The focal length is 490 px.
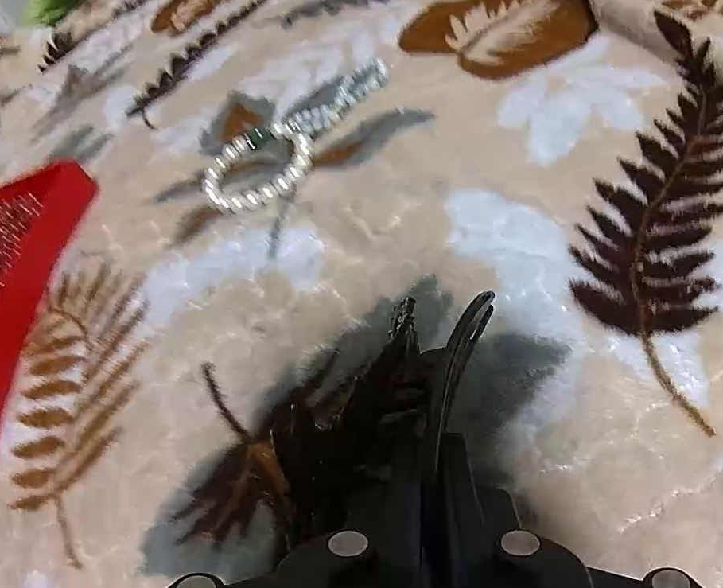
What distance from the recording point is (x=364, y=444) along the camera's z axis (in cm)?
14.2

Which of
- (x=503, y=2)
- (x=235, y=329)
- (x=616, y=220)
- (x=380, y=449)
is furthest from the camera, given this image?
(x=503, y=2)

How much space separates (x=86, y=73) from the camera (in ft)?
1.632

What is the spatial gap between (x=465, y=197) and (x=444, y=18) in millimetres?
188

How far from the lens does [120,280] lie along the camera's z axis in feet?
0.843

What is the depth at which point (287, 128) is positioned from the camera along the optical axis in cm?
27.9

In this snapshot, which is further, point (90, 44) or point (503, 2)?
point (90, 44)

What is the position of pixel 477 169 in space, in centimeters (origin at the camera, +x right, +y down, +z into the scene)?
(5.2, -5.7, 21.4)

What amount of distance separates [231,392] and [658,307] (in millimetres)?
170

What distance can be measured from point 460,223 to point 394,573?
0.459ft

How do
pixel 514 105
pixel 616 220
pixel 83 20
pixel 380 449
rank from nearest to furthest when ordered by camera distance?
1. pixel 380 449
2. pixel 616 220
3. pixel 514 105
4. pixel 83 20

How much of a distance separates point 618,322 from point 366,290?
3.86 inches

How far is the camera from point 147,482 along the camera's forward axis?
18.2 centimetres

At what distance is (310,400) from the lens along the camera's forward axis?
0.596 ft

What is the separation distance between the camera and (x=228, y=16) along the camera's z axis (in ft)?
1.400

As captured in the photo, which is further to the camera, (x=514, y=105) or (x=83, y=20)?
(x=83, y=20)

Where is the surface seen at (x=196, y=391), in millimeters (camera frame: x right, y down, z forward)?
(-72, 41, 200)

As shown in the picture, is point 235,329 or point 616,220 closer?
point 616,220

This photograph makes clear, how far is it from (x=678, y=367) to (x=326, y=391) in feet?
0.422

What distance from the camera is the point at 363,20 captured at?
0.329 m

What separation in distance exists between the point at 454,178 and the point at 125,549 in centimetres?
21.6

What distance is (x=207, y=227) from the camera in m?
0.254

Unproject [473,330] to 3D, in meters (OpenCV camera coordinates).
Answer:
(0.034, 0.011, 0.146)
